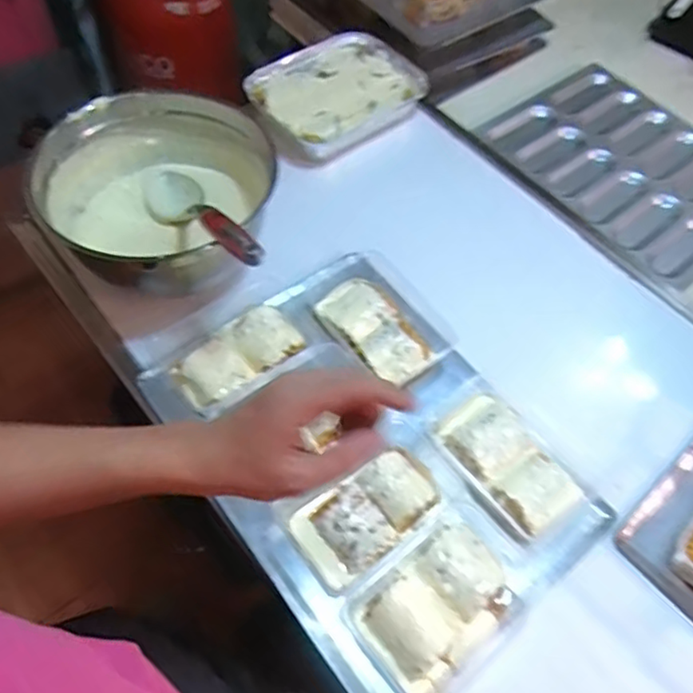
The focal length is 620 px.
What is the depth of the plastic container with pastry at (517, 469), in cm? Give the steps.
Edges: (450, 396), (560, 521)
Actual span ≈ 18.0 cm
Span in pixels = √((560 − 450)² + (521 − 396)²) = 167 px
Depth = focal length × actual span ÷ span in pixels = 620 × 18.0 ÷ 167 = 66.8 cm
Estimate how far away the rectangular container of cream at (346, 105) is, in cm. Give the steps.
Edges: (274, 142), (415, 65)
Actual span ≈ 25.4 cm
Span in pixels = √((415 − 274)² + (142 − 65)²) = 161 px
Depth = focal length × actual span ÷ span in pixels = 620 × 25.4 ÷ 161 = 97.8 cm
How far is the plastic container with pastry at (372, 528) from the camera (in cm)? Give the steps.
Edges: (309, 561), (423, 466)
Actual span ≈ 15.3 cm
Span in pixels = √((423 − 309)² + (561 − 466)²) = 148 px
Depth = focal length × actual span ÷ span in pixels = 620 × 15.3 ÷ 148 = 64.1 cm
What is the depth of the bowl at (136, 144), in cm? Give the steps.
Edges: (25, 184), (275, 184)
Actual span ≈ 30.0 cm
Span in pixels = 275 − 25 = 250 px
Depth = focal length × actual span ÷ span in pixels = 620 × 30.0 ÷ 250 = 74.4 cm
